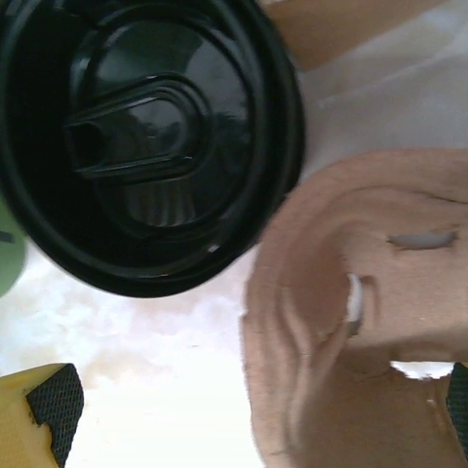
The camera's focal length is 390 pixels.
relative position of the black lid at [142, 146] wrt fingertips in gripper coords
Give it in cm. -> Go 3.6 centimetres left, 4.7 centimetres up and 4.5 centimetres forward.
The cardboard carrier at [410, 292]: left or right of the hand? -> Looks like right.
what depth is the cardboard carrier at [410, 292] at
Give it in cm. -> I'd estimate 13.5 centimetres.
